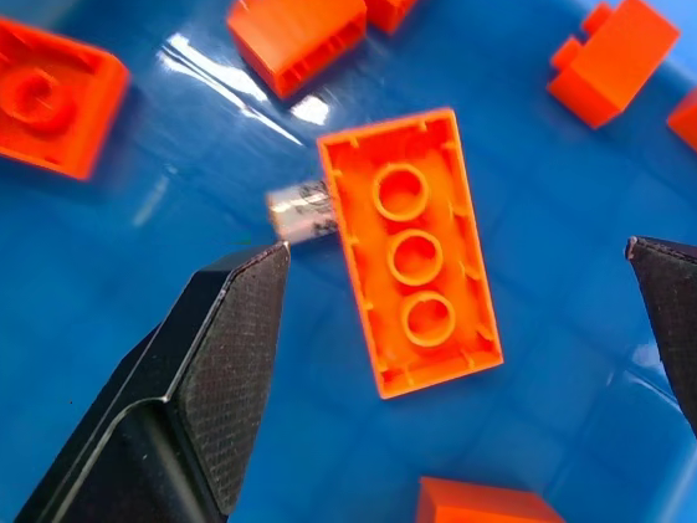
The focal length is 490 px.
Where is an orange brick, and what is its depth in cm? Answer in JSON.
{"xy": [396, 178], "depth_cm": 12.4}
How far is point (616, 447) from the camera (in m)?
0.139
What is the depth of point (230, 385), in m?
0.069
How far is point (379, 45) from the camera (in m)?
0.148
